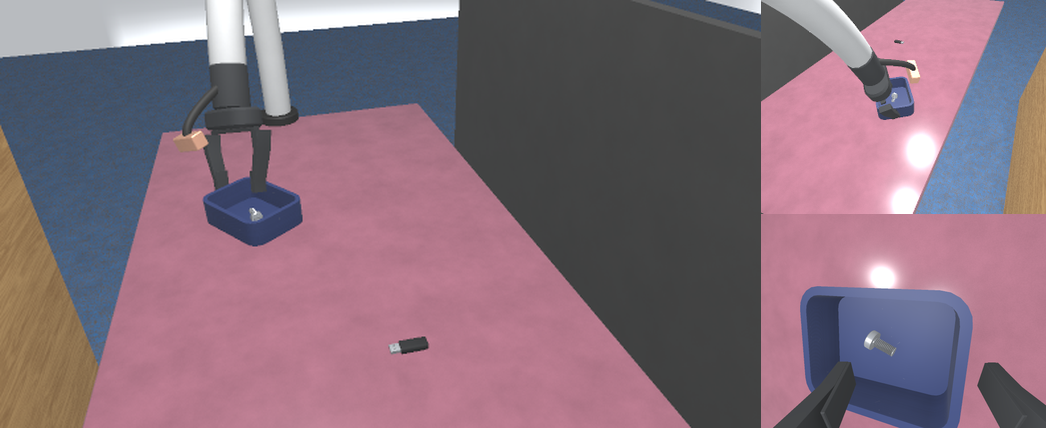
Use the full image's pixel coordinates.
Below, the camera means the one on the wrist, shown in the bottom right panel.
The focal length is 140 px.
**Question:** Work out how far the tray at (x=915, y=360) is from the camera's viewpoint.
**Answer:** Around 13.6cm.

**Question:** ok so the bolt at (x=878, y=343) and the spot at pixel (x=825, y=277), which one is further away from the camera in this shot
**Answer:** The spot at pixel (x=825, y=277).

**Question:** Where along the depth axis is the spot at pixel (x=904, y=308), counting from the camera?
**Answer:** Around 13.1cm.

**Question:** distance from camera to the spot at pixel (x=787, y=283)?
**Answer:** Around 17.6cm.

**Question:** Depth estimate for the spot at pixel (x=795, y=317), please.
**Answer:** Around 18.1cm.

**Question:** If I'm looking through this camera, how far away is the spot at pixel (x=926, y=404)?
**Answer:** Around 12.4cm.

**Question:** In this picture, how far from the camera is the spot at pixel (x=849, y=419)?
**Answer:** Around 17.9cm.

